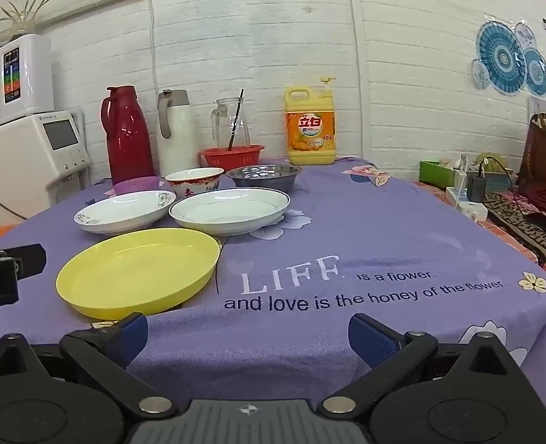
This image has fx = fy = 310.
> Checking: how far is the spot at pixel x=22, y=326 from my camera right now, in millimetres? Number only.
212
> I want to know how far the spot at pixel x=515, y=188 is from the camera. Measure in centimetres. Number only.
88.9
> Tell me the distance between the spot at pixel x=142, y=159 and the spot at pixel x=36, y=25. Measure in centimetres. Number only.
71.3
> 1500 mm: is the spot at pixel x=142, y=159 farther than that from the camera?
no
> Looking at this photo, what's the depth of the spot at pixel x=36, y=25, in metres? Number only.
0.710
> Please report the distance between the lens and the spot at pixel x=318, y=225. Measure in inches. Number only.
16.7
